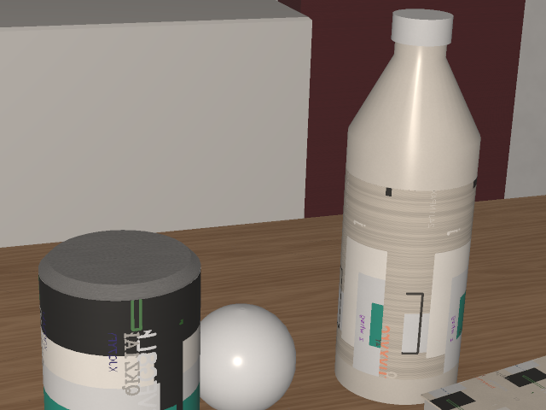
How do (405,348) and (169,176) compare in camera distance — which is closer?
(405,348)

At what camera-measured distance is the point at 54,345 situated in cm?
44.3

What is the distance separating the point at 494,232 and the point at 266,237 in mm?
172

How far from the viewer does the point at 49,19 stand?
137.1 cm

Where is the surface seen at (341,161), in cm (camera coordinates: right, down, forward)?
(19.6, -12.5, 316.8)

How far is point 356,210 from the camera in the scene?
0.57 m

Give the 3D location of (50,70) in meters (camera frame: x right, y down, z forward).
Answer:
(-0.269, -0.163, 1.346)

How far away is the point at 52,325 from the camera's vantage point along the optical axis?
1.445 feet

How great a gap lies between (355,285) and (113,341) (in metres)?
0.18

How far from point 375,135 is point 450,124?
1.45 inches

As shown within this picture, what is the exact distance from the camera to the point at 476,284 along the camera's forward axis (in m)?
0.74

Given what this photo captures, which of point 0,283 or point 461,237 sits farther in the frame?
point 0,283

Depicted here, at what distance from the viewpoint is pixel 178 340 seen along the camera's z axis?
444 millimetres

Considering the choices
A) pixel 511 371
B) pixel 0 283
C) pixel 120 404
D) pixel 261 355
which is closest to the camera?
pixel 120 404

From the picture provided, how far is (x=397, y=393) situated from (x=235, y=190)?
911mm

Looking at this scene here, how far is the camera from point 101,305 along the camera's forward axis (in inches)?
16.76

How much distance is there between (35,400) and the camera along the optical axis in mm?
582

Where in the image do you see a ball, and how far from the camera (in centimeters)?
(245, 358), 54.4 centimeters
